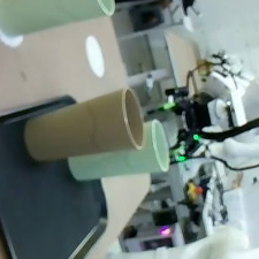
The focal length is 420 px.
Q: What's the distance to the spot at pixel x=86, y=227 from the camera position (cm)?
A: Maybe 73.0 cm.
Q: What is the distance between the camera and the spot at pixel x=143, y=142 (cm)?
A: The camera is 60.4 cm from the spot at pixel x=143, y=142.
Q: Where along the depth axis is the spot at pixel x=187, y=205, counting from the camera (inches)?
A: 97.9 in.
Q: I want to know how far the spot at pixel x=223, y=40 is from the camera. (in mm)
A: It's about 4963 mm away.
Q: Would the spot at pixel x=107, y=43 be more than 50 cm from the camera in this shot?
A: Yes
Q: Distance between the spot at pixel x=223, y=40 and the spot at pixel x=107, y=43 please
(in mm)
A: 4144 mm or so.
